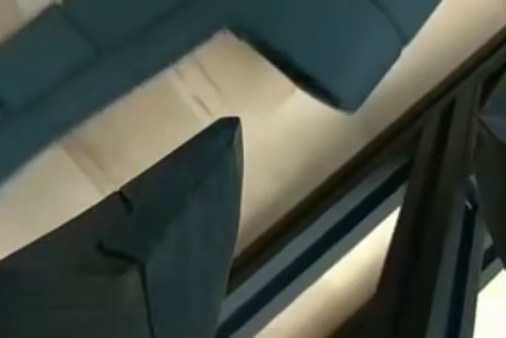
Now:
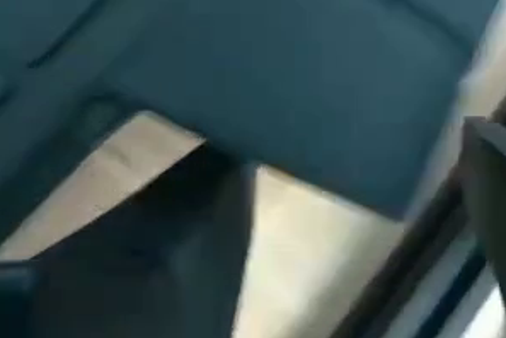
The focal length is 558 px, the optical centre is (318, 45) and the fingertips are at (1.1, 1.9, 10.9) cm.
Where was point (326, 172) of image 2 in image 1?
[320, 76]
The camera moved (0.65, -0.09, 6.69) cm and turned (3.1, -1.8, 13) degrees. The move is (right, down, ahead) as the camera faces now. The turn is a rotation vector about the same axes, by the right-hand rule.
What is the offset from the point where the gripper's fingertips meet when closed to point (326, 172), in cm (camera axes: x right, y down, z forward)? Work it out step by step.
Match in image 1: (320, 76)
Lens distortion: small
Without the rotation = (320, 76) rotated by (-3.1, 1.8, -13) degrees = (348, 103)
Parallax in y = 103 - 172 = -69 px
Pixels from centre = 103 - 45 = 58 px
Depth = (focal length · move down - pixels from centre · move ahead) / parallax = (558 · (-0.09) - 58 · 6.69) / (-69) = (-50.22 - 388.02) / (-69) = -438.24 / (-69) = 6.4 cm
Right of the camera = (x - centre x) · depth / focal length = (326 - 318) · 6.4 / 558 = 0.1 cm
Down from the camera = (y - centre y) · depth / focal length = (172 - 45) · 6.4 / 558 = 1.5 cm
Offset = (right, down, depth) - fingertips = (0.1, 1.5, 6.4) - (1.1, 1.9, 10.9) = (-1.0, -0.4, -4.5) cm
Is that point where the fingertips would close? no
